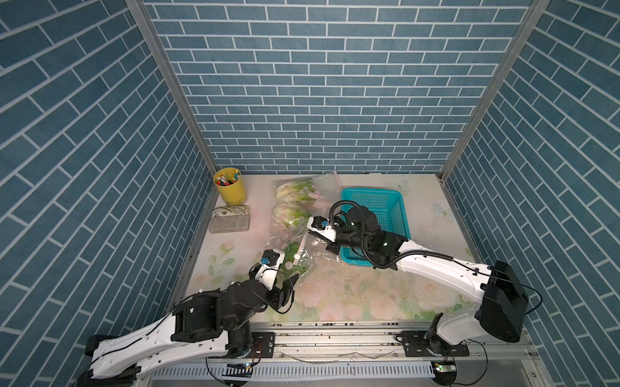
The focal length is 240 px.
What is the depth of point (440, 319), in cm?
66.5
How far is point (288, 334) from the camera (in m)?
0.786
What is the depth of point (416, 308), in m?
0.830
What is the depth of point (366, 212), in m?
0.594
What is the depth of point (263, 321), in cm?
80.6
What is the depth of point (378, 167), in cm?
124.0
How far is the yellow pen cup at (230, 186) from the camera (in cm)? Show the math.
Edge pixels: (225, 166), (234, 205)
True span ≈ 17.6 cm
Span in pixels = √((234 - 225)² + (205 - 166)²) = 40 px
Depth = focal length · true span / span in pixels = 240 · 17.6 / 40 = 105.6 cm
